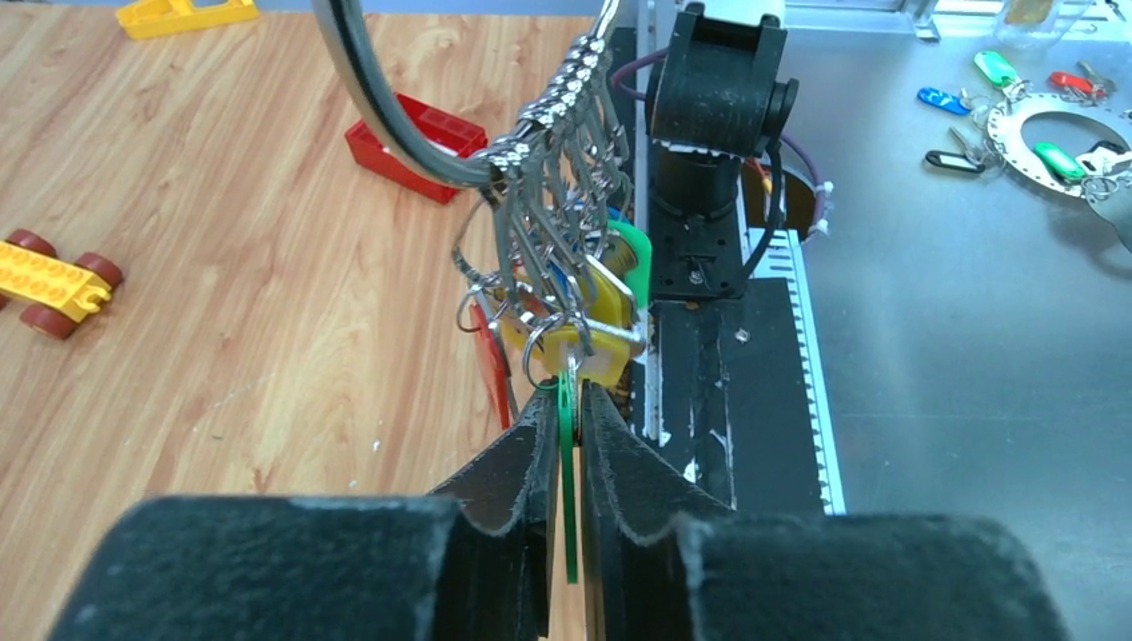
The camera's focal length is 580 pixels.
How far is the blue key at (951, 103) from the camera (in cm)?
50.6
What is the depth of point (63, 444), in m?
0.363
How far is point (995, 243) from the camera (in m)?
0.451
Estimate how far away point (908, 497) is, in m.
0.347
